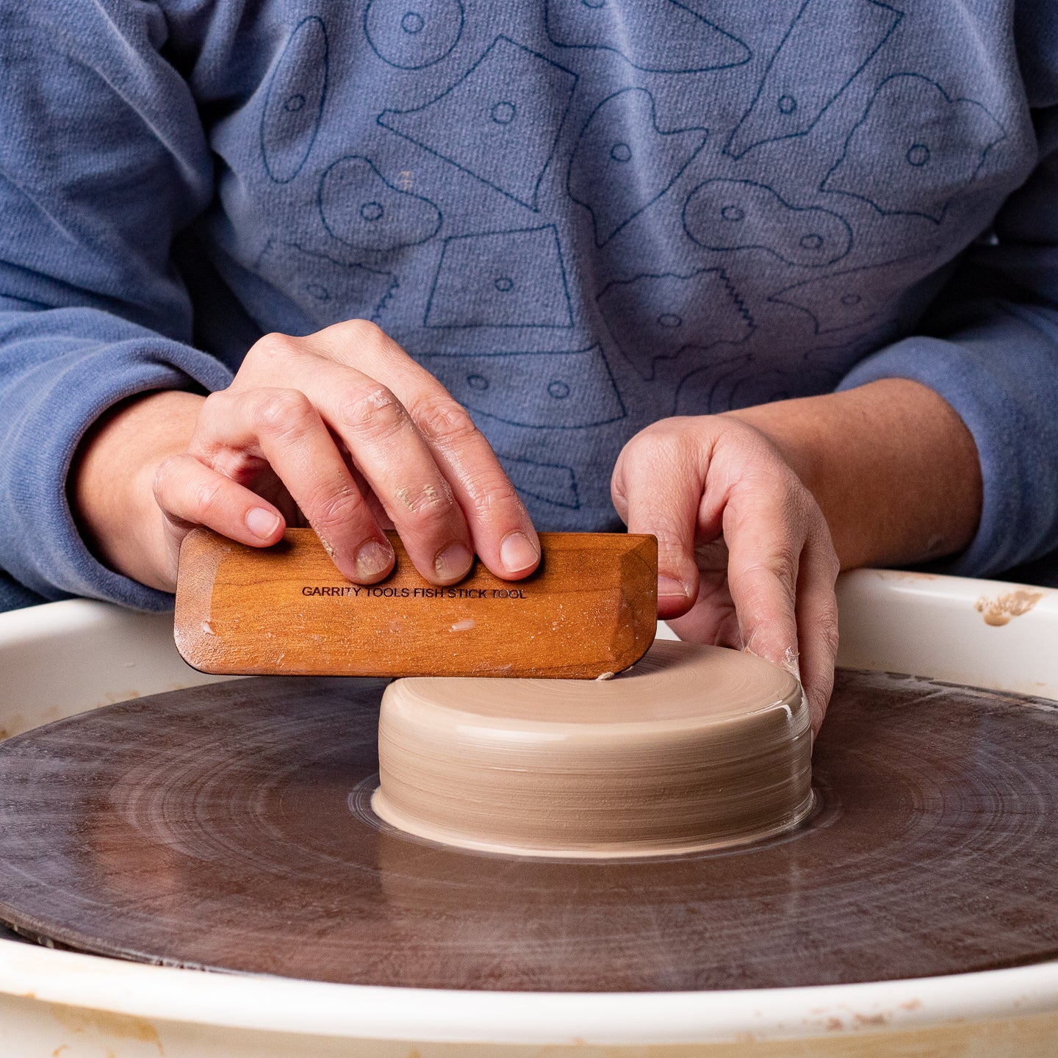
In the depth comparison of the spot at pixel <15, 109> and the spot at pixel <328, 790>, the closer one is the spot at pixel <328, 790>.
Checking the spot at pixel <1056, 0> against the clay form on wheel, the one with less depth is the clay form on wheel.
From where the picture was taken, the spot at pixel <1032, 14> is about 73 cm away.
The wooden pottery tool at <416, 613> lies at a distance from the clay form on wheel at <601, 759> of about 9 cm.
The scene depth at the wooden pottery tool is 56 cm.
